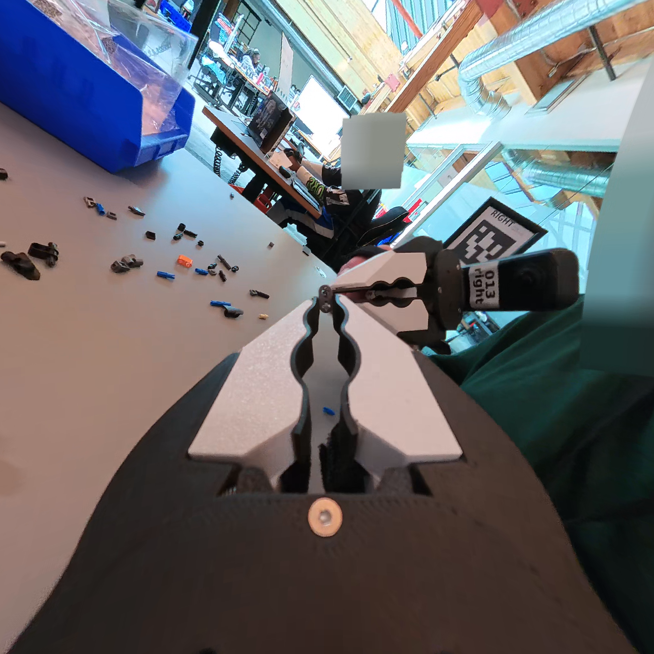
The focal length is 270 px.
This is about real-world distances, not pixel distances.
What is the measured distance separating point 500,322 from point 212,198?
4.153 m

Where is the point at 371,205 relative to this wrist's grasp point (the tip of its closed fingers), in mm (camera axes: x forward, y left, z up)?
(1622, -285, 770)

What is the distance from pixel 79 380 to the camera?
6.74 inches

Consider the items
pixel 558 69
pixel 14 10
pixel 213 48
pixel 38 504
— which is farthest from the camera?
pixel 213 48

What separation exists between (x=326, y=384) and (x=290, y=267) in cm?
26.5

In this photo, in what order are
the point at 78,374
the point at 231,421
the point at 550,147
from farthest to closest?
the point at 550,147, the point at 78,374, the point at 231,421

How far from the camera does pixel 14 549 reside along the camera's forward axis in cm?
11.5

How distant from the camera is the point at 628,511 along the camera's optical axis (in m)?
0.203

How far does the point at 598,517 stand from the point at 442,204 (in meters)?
4.551

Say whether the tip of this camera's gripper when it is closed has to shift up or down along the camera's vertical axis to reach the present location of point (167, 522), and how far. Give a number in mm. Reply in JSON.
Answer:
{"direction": "down", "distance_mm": 50}

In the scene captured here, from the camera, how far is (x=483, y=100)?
3751 millimetres

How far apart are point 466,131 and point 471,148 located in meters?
0.497

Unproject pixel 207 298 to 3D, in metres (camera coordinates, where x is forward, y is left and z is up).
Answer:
(0.306, 0.133, 0.032)

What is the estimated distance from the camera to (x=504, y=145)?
138.26 inches

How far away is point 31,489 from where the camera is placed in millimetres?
129

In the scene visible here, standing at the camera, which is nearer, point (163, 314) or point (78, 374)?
point (78, 374)

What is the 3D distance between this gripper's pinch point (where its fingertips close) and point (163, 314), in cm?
17.7

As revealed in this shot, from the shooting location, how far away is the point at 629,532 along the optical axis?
19.6cm

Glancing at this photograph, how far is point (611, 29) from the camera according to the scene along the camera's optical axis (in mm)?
2678

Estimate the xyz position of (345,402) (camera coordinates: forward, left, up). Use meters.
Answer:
(0.076, -0.005, -0.021)

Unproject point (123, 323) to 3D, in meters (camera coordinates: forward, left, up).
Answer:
(0.217, 0.161, 0.003)

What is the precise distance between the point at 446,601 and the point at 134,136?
1.427ft

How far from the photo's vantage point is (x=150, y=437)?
67 millimetres

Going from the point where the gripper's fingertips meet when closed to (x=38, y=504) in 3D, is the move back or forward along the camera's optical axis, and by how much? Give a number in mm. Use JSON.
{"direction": "back", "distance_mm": 25}

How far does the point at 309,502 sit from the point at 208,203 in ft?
1.717

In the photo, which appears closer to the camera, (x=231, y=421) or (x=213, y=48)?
(x=231, y=421)

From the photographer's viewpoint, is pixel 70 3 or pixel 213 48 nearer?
pixel 70 3
